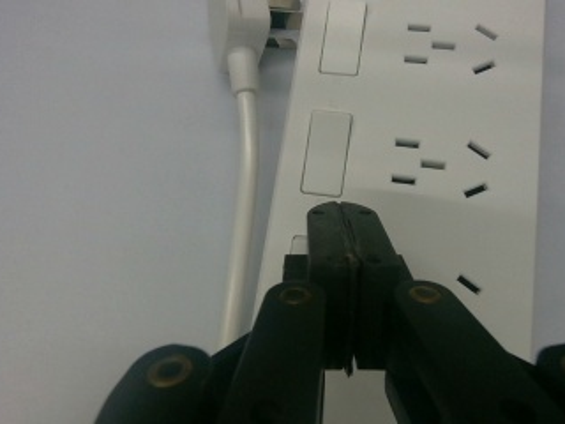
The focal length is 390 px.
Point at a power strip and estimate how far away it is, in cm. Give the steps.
Position in the image: (410, 143)
Endpoints: (279, 168), (535, 179)
Apparent size = sqrt((535 - 279)**2 + (179 - 168)**2) = 256 px
Actual size ~ 8.2 cm
Depth = focal length * actual size / apparent size = 390 * 8.2 / 256 = 12.5 cm
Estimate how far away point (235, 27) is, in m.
0.14
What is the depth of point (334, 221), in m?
0.09
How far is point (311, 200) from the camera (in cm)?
12.6
